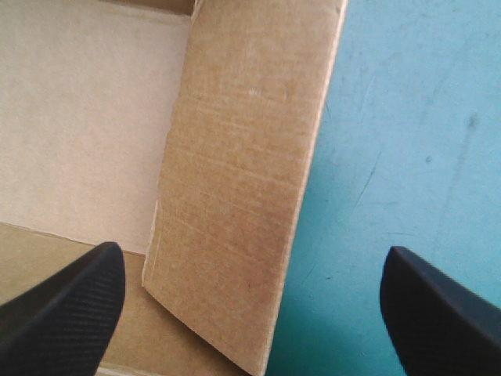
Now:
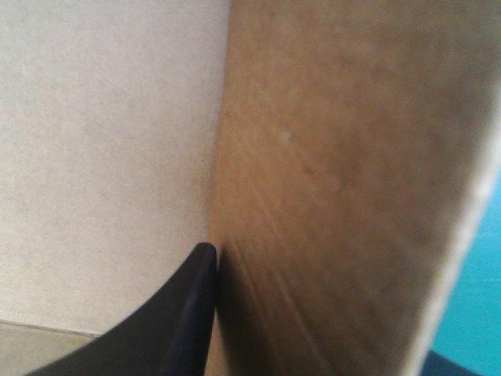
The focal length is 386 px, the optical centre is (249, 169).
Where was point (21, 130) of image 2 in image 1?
[142, 123]
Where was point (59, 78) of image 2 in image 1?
[168, 98]
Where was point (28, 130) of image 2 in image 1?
[145, 123]
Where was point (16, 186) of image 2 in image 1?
[130, 154]
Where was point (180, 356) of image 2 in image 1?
on the gripper
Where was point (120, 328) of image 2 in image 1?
on the gripper
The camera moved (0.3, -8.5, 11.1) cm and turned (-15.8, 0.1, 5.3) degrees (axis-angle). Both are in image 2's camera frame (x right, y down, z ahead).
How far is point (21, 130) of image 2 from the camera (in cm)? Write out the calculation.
In image 1: (142, 123)
Lens distortion: small
Corrected for the turn = (142, 123) rotated by (15.8, -0.1, -5.3) degrees = (124, 20)
Parallax in y = 20 - 130 = -110 px
Pixels from centre = 20 - 169 = -149 px
Depth = (focal length × move down - pixels from centre × move ahead) / parallax = (386 × (-8.5) - (-149) × 11.1) / (-110) = (-3281 - (-1653.9)) / (-110) = -1627.1 / (-110) = 14.8 cm
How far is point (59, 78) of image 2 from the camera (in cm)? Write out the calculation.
In image 1: (168, 98)
Lens distortion: small
Corrected for the turn = (168, 98) rotated by (15.8, -0.1, -5.3) degrees = (148, -12)
Parallax in y = -12 - 78 = -90 px
Pixels from centre = -12 - 169 = -181 px
Depth = (focal length × move down - pixels from centre × move ahead) / parallax = (386 × (-8.5) - (-181) × 11.1) / (-90) = (-3281 - (-2009.1)) / (-90) = -1271.9 / (-90) = 14.1 cm
